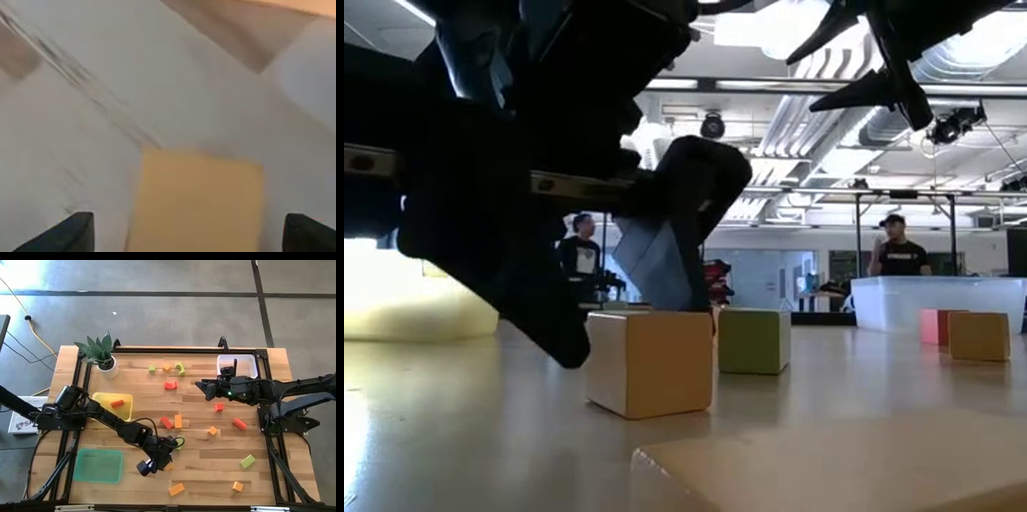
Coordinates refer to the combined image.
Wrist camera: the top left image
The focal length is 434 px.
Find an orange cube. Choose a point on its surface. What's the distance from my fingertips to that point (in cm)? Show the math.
Where the fingertips would meet: at (197, 235), depth: about 11.0 cm
Orange cube: at (195, 226), depth: about 9.8 cm
Ahead = object depth - fingertip depth = 9.8 - 11.0 = -1.2 cm
Right of the fingertips: about -0.2 cm
Down from the fingertips: about -0.4 cm
Distance = sqrt(ahead^2 + right^2 + down^2) = sqrt((-1.2)^2 + (-0.2)^2 + (-0.4)^2) = 1.3 cm
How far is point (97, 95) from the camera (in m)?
0.141
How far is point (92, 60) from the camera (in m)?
0.146
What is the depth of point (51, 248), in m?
0.082
